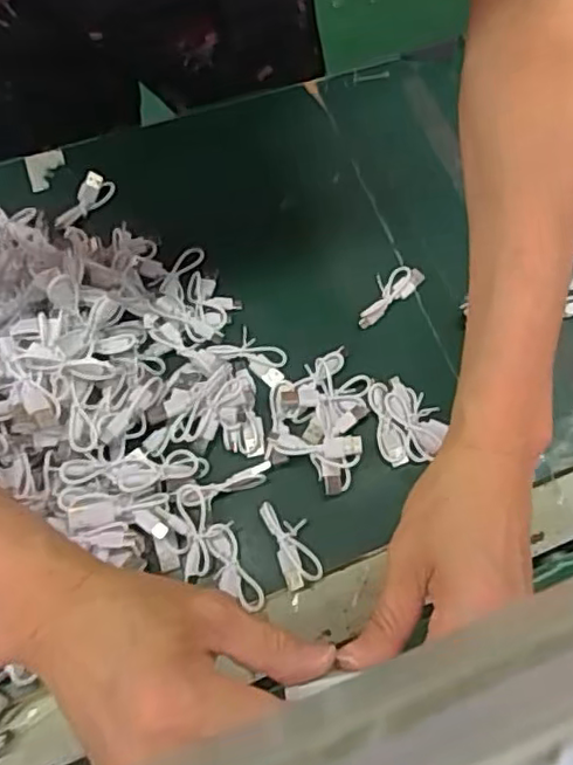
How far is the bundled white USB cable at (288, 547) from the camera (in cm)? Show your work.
Edges: (266, 501), (299, 591)
Actual size ≈ 6.3 cm
Apparent size = √((299 - 266)² + (591 - 501)²) = 96 px
Focal length ≈ 690 px
Depth = focal length × actual size / apparent size = 690 × 6.3 / 96 = 45.3 cm
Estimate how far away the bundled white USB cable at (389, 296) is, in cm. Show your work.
Edges: (357, 323), (421, 273)
Actual size ≈ 6.3 cm
Apparent size = √((421 - 357)² + (323 - 273)²) = 81 px
Depth = focal length × actual size / apparent size = 690 × 6.3 / 81 = 53.7 cm
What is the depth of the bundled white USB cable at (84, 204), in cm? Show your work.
Edges: (101, 175), (63, 230)
Actual size ≈ 5.4 cm
Apparent size = √((101 - 63)² + (230 - 175)²) = 67 px
Depth = focal length × actual size / apparent size = 690 × 5.4 / 67 = 55.6 cm
